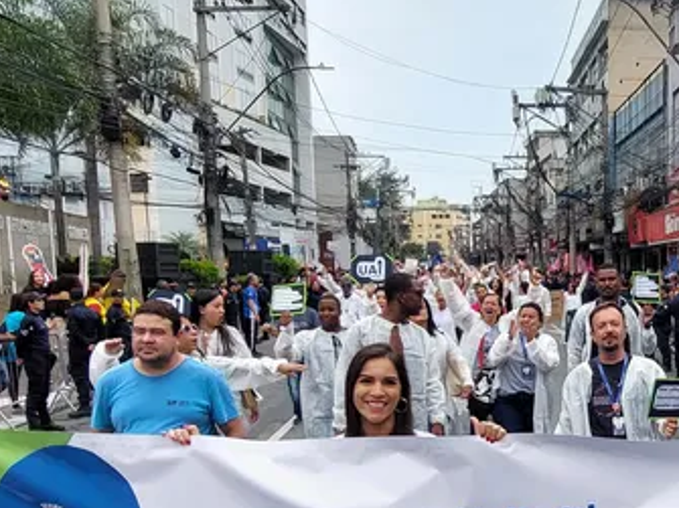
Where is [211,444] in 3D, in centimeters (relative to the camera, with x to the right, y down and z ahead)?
(-40, 64, 343)

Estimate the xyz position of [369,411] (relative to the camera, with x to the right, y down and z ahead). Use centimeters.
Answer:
(11, 53, 336)

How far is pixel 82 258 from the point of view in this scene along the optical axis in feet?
131

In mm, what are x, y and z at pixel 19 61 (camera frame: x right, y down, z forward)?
(-6323, -3826, 23712)

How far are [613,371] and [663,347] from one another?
38.7 ft

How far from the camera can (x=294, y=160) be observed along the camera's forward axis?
276 feet

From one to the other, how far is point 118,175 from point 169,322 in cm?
1884

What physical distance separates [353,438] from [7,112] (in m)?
27.3

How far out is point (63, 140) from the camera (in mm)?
41174

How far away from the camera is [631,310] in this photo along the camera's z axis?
24.4 feet

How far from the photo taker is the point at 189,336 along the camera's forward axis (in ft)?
23.8

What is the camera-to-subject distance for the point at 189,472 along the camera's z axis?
342 centimetres

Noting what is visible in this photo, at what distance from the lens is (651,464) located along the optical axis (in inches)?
125

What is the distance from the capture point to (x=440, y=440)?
321 centimetres

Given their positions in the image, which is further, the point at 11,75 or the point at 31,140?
the point at 31,140

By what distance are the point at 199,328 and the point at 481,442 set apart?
576 centimetres

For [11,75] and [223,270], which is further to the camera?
[223,270]

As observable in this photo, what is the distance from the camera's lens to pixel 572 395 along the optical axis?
16.9ft

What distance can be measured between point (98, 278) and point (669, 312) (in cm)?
1978

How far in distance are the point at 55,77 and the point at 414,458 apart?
22.3 metres
